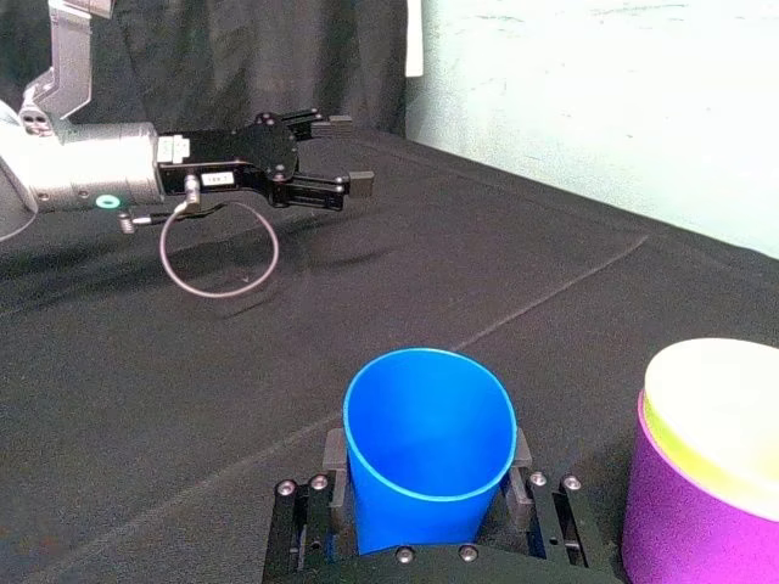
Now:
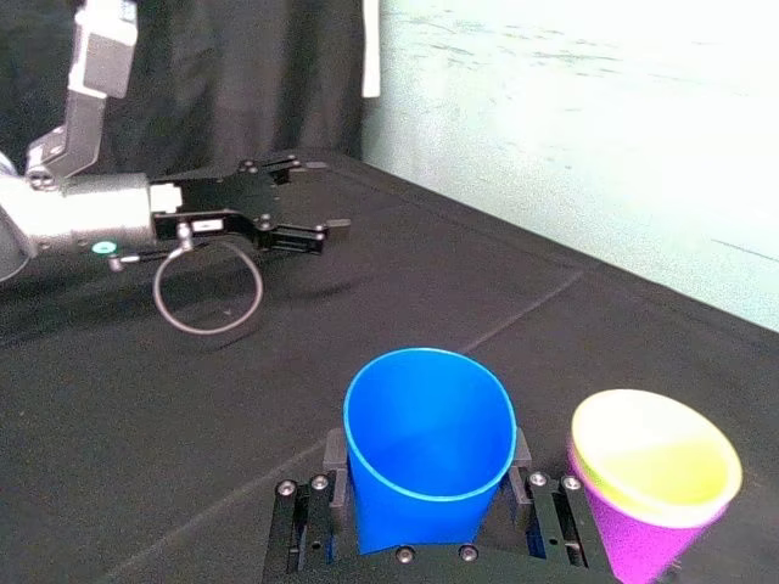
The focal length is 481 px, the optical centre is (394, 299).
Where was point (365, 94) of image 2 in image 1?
[408, 73]
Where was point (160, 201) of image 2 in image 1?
[167, 152]
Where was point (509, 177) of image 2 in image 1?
[563, 152]
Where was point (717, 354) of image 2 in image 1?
out of view
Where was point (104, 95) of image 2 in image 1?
[87, 15]
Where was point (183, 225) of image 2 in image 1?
[190, 177]
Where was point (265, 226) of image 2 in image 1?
[279, 177]
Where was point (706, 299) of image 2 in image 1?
out of view
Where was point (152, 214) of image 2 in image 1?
[158, 165]
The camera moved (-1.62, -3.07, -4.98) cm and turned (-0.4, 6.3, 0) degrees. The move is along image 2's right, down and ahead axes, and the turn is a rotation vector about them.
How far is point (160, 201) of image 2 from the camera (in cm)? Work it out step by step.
Match in image 1: (167, 152)
Lens distortion: small
Without the rotation = (167, 152) rotated by (0.4, -6.3, 0) degrees = (98, 139)
Disparity in x = 98 − 160 = -62 px
Pixels from centre = 98 − 394 = -296 px
Depth = (focal length × move right − pixels from centre × move ahead) ÷ disparity = (481 × (-1.62) − (-296) × (-4.98)) ÷ (-62) = (-779.22 − 1474.08) ÷ (-62) = -2253.3 ÷ (-62) = 36.3 cm
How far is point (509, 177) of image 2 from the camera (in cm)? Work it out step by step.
Match in image 1: (563, 152)
Lens distortion: small
Without the rotation = (563, 152) rotated by (0.4, -6.3, 0) degrees = (506, 153)
Disparity in y = 153 − 177 = -24 px
Pixels from centre = 153 − 299 = -146 px
Depth = (focal length × move down − pixels from centre × move ahead) ÷ disparity = (481 × (-3.07) − (-146) × (-4.98)) ÷ (-24) = (-1476.67 − 727.08) ÷ (-24) = -2203.75 ÷ (-24) = 91.8 cm
